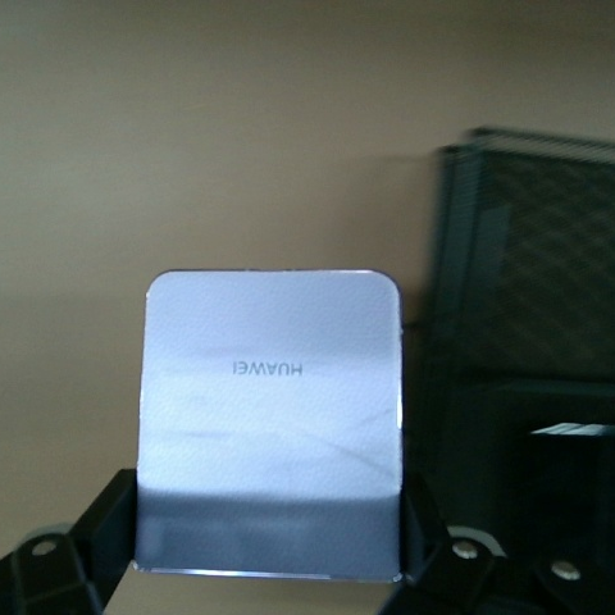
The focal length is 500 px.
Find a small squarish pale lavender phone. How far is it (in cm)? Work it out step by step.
Location: (270, 467)
Endpoints: (266, 576), (275, 271)
Span in pixels = sqrt((275 - 266)^2 + (576 - 271)^2) = 305 px
Real span: about 8.8 cm
Distance = focal length * real span / span in pixels = 500 * 8.8 / 305 = 14.4 cm
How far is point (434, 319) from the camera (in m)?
0.388
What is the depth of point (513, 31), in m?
0.362
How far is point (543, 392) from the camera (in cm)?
39.9
